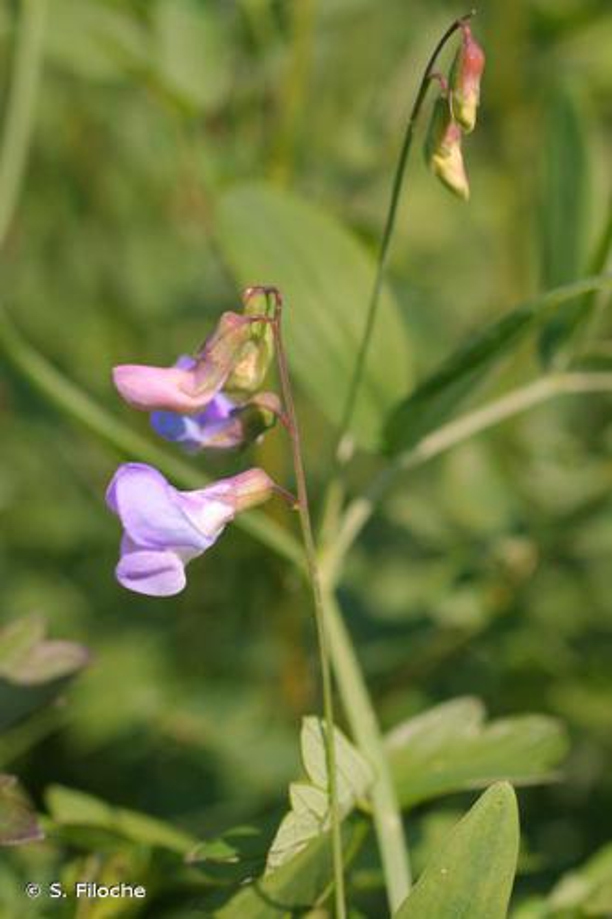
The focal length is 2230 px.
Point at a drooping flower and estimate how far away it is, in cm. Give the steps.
Position in the image: (173, 522)
Opposite edges: (116, 568), (265, 473)
Span in the image = √((265 − 116)² + (568 − 473)²) = 177 px
Real span ≈ 1.9 cm
Distance = focal length × real span ÷ span in the image = 2230 × 1.9 ÷ 177 = 23.9 cm
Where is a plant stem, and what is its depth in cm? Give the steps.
Position in the image: (392, 226)
Opposite edges: (340, 443), (454, 21)
Span in the image = √((454 − 340)² + (443 − 21)²) = 437 px
Real span ≈ 5.2 cm
Distance = focal length × real span ÷ span in the image = 2230 × 5.2 ÷ 437 = 26.5 cm
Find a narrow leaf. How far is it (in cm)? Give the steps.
Position in the image: (565, 208)
Opposite edges: (550, 359), (565, 87)
Span in the image = √((565 − 550)² + (359 − 87)²) = 272 px
Real span ≈ 3.9 cm
Distance = focal length × real span ÷ span in the image = 2230 × 3.9 ÷ 272 = 32.0 cm
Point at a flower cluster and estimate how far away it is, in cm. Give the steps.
Position in the image: (195, 423)
Opposite edges: (140, 592), (250, 291)
Span in the image = √((250 − 140)² + (592 − 291)²) = 320 px
Real span ≈ 3.7 cm
Distance = focal length × real span ÷ span in the image = 2230 × 3.7 ÷ 320 = 25.8 cm
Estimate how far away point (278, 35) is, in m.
0.411
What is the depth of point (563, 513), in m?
0.383
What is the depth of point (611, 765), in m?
0.398
